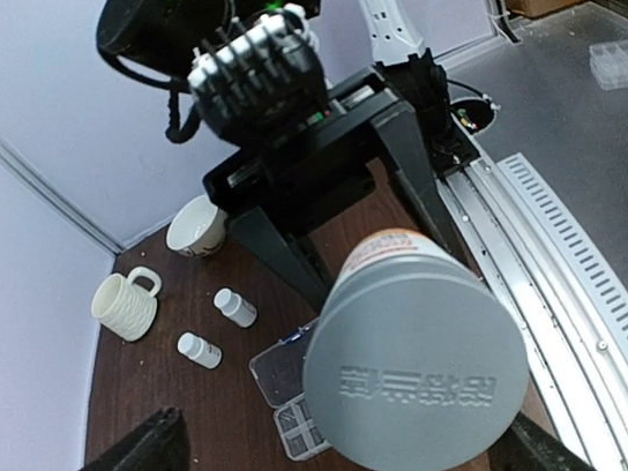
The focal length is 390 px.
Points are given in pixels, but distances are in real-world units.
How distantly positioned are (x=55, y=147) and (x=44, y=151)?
1.44 inches

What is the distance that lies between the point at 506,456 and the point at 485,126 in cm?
54.1

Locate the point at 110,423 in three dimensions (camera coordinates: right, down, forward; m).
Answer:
(-0.351, 0.317, 0.550)

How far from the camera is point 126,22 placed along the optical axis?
0.148 m

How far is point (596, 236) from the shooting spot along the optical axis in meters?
0.348

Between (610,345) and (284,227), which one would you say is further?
(610,345)

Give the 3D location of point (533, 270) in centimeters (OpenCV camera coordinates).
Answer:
(23.5, 3.8, 37.0)

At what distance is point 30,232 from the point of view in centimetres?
69.0

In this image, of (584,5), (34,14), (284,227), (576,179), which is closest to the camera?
(284,227)

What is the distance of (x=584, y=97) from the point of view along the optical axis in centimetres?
45.7

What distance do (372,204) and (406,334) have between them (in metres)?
0.483

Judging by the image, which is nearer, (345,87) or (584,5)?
(345,87)

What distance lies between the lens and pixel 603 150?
0.398m

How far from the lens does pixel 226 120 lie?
10.0 cm

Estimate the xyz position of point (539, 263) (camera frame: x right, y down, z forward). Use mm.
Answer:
(243, 31, 371)

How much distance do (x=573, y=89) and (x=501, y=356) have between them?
23.52 inches

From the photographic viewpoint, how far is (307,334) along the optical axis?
46.2 cm

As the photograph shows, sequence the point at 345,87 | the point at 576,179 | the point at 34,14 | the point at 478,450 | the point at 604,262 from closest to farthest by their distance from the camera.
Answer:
the point at 478,450 → the point at 345,87 → the point at 604,262 → the point at 576,179 → the point at 34,14

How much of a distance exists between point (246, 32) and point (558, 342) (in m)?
0.373

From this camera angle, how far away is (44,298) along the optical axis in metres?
0.660

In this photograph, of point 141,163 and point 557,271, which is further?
point 141,163

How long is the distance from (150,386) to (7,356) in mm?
289

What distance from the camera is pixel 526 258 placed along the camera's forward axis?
382mm
